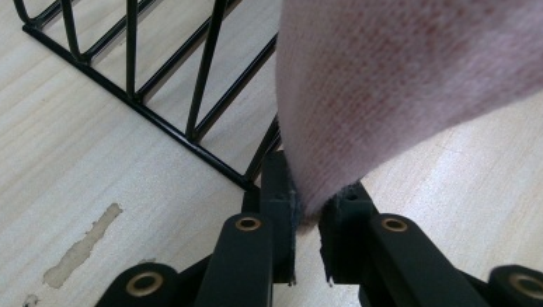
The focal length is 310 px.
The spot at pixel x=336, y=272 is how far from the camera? 0.078 m from the camera.
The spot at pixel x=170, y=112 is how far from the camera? 0.144 m from the camera.
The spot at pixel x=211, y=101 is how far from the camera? 0.147 m from the camera.
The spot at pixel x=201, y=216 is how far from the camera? 0.134 m from the camera.
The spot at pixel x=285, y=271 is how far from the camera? 0.082 m from the camera.
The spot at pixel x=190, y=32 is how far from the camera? 0.156 m from the camera.
